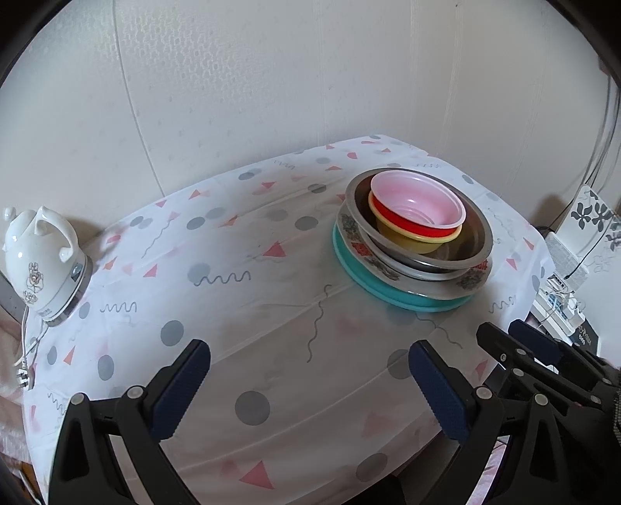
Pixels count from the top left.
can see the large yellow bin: 0
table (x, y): (272, 241)
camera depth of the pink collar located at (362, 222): can't see any pink collar
